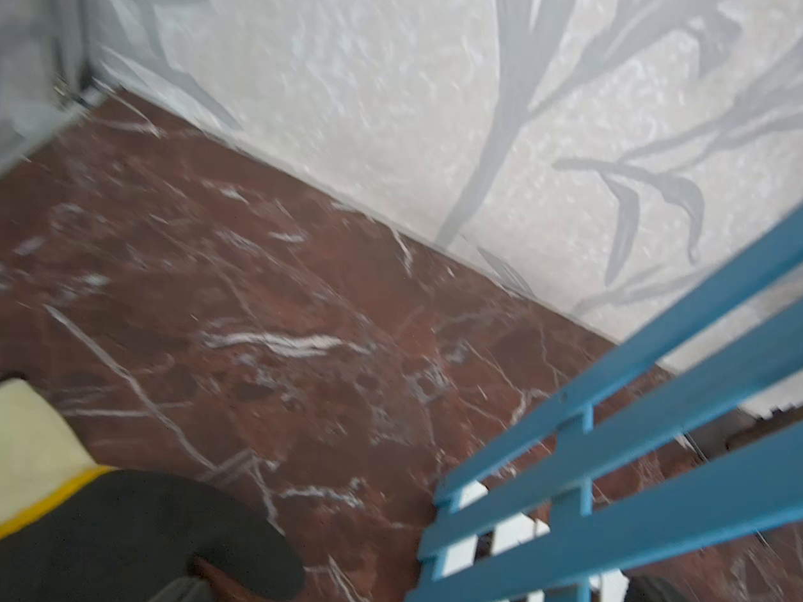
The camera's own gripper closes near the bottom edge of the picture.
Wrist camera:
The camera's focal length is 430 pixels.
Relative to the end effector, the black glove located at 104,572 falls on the left.
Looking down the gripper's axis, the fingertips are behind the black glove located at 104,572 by 2.8 inches.
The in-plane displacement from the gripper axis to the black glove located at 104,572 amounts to 5.6 inches to the left and 3.3 inches down.
